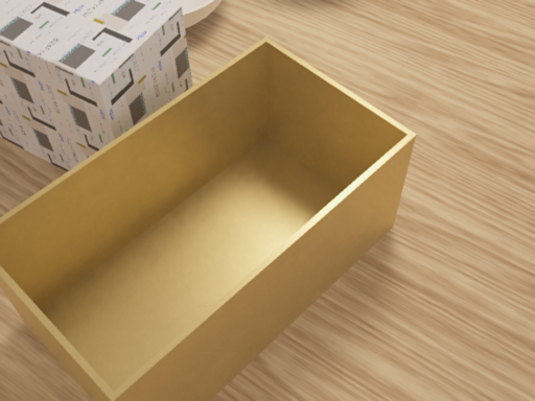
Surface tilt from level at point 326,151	90°
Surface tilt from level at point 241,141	90°
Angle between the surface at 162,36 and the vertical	0°
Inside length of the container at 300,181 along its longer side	24.8cm
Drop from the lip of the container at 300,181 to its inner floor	10.8cm
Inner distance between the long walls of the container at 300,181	13.4cm
